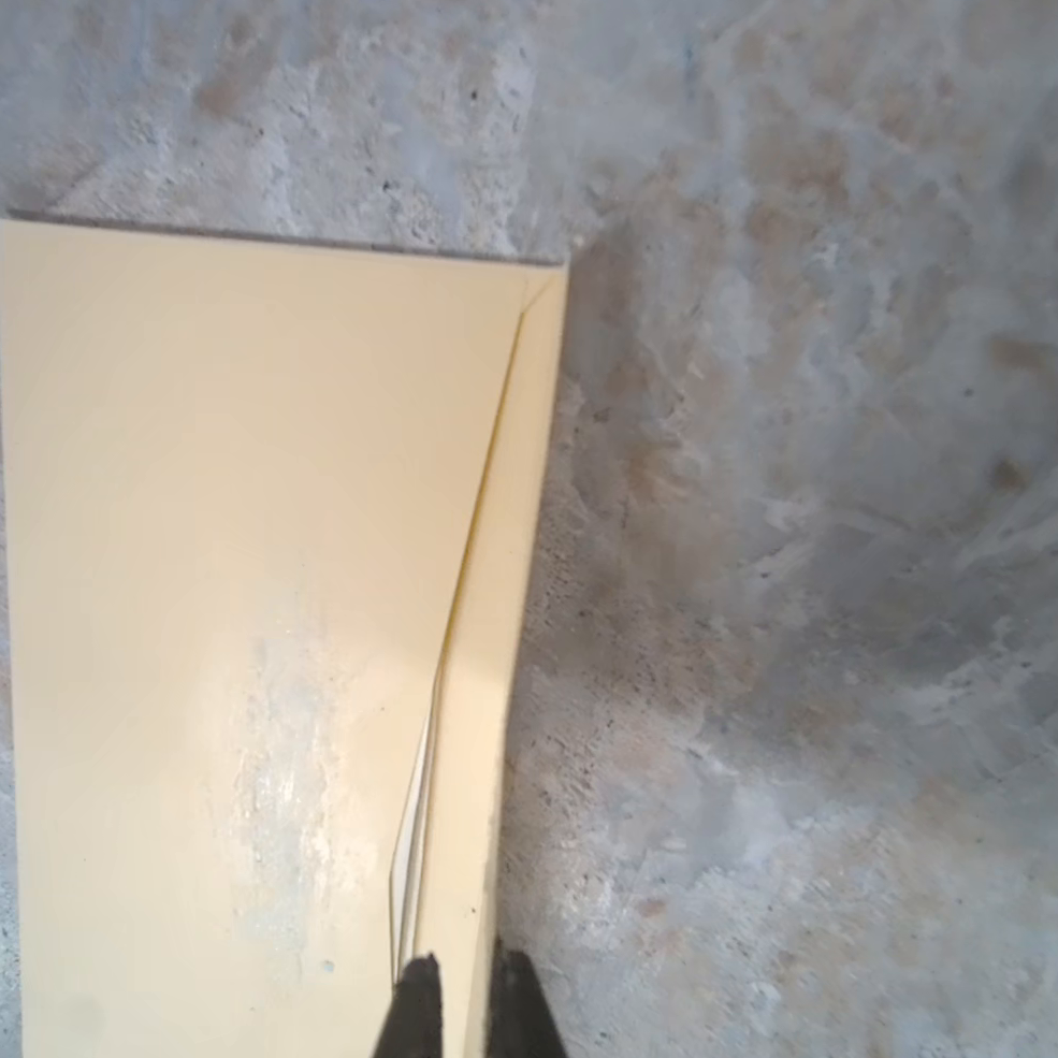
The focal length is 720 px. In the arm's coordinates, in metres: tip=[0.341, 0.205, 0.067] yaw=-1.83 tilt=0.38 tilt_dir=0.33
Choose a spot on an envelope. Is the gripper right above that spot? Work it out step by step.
Envelope: pixel (279, 412)
Where the gripper would land: (516, 818)
Error right in the image ≈ -0.046 m
Error up in the image ≈ 0.074 m
Image right, in the arm's axes = (cos(yaw), sin(yaw)) = (cos(-1.83), sin(-1.83)) = (-0.256, -0.967)
Image up, in the arm's axes = (-sin(yaw), cos(yaw)) = (0.967, -0.256)
Move = error right * image right + error up * image up = -0.046 * (-0.256, -0.967) + 0.074 * (0.967, -0.256) = (0.083, 0.026) m
Goal = tip + move = (0.341, 0.205) + (0.083, 0.026) = (0.424, 0.231) m
Length of the move = sqrt(0.083^2 + 0.026^2) = 0.087 m
Lined up (within 0.02 m)? 0.087 >= 0.02, so no
